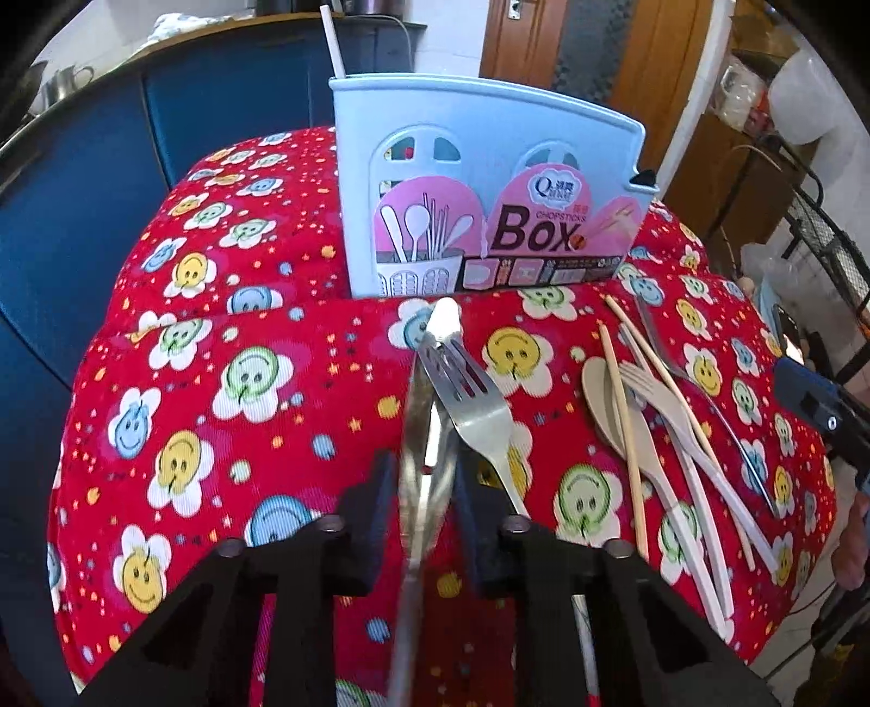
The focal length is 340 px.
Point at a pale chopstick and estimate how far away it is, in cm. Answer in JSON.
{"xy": [635, 487], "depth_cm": 11.5}
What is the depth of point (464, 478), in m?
0.10
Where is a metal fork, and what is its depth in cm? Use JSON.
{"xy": [478, 411], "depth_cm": 11.8}
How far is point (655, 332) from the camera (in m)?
0.17
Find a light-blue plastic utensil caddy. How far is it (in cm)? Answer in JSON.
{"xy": [503, 128], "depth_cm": 10.8}
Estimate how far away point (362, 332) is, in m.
0.16
